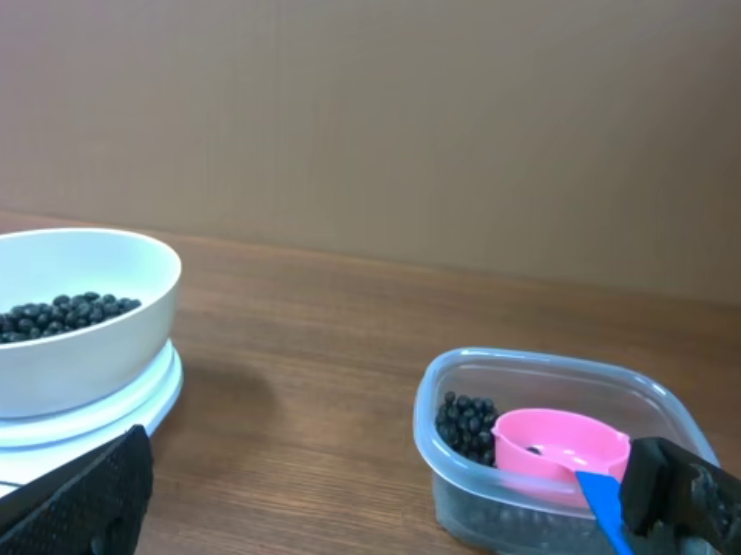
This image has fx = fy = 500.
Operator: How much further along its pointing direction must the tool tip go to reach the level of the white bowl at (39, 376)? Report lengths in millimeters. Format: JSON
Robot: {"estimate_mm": 144}
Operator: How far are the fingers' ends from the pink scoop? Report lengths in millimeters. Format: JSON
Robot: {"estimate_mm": 250}
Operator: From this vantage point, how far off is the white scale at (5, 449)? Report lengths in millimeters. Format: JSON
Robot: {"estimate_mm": 285}
